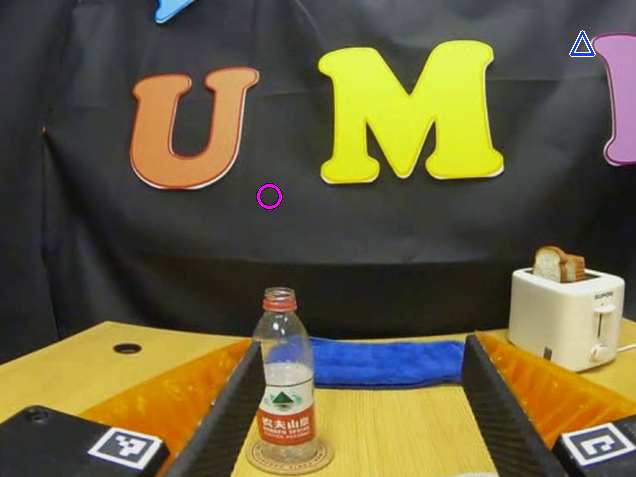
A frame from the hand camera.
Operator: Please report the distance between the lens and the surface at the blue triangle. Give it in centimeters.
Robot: 60.0 cm
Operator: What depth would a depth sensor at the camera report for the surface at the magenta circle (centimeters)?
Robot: 74.4 cm
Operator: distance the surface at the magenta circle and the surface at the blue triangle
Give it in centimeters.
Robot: 70.5 cm
